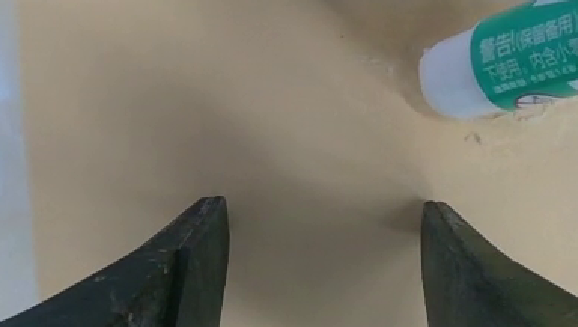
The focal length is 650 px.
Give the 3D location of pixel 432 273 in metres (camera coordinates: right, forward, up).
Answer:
(0.028, 0.129, -0.022)

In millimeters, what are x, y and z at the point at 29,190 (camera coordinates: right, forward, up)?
(-62, 159, -6)

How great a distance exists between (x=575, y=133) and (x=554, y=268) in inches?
1.29

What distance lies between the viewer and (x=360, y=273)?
0.157 metres

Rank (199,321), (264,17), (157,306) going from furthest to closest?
1. (264,17)
2. (199,321)
3. (157,306)

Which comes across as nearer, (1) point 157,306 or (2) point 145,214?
(1) point 157,306

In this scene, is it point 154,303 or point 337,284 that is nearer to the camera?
point 154,303

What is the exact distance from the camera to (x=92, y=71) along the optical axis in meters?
0.153

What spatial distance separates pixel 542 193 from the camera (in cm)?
15.0

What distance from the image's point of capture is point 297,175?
0.153 meters

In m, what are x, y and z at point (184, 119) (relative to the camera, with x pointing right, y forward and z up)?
(-0.024, 0.153, 0.010)

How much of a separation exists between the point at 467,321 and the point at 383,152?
6.1 cm

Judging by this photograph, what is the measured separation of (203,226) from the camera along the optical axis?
0.123 m

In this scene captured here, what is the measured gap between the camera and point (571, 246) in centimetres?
15.2

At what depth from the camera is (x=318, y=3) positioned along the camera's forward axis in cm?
14.6

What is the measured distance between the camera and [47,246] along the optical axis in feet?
0.528

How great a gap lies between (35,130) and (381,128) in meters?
0.082

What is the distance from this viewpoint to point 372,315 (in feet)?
0.519

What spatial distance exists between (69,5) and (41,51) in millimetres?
13

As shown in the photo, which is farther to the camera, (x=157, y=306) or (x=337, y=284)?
(x=337, y=284)

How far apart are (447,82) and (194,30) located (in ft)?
0.192

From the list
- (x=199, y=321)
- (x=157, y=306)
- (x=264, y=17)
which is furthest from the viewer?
(x=264, y=17)

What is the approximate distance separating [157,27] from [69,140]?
0.112 ft
